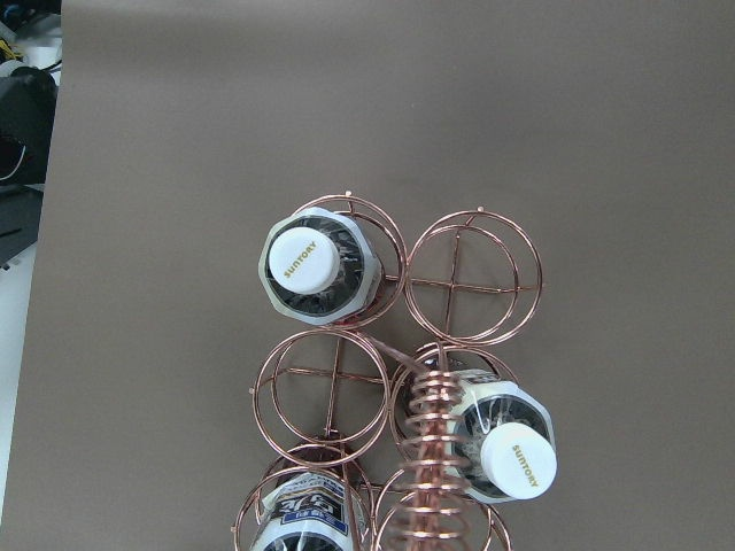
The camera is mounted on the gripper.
How far does pixel column 25, row 486 lie from the point of view of this shot, in mm? Tell me briefly.
=> Roughly 450 mm from the viewpoint.
Let me know whether pixel column 195, row 386 is farther from the camera than 1100 mm.
=> No
In three-dimensional space, how far apart are pixel column 152, row 79 and pixel column 276, row 53, in mm? Tell me briefly.
=> 111 mm or so.
Along the viewing direction, how far away is pixel column 536, row 66, in mm? Tell me briefly.
=> Looks like 462 mm.
distance from camera to pixel column 276, row 53, in mm? Tell me briefly.
=> 468 mm or so.
